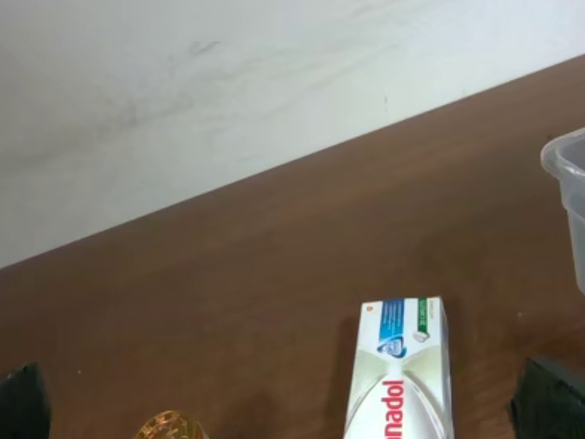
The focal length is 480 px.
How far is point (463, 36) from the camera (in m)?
0.579
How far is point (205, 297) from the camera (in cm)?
43.7
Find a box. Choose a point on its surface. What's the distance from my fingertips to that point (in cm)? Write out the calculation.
Where the fingertips would meet: pixel (279, 385), depth ≈ 9.5 cm
Box: pixel (397, 435), depth ≈ 23.3 cm
Ahead = object depth - fingertip depth = 23.3 - 9.5 = 13.8 cm
Right of the fingertips ≈ 5.6 cm
Down from the fingertips ≈ 7.3 cm
Total distance = √(ahead² + right² + down²) = √(13.8² + 5.6² + 7.3²) = 16.6 cm
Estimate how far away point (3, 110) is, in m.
0.571
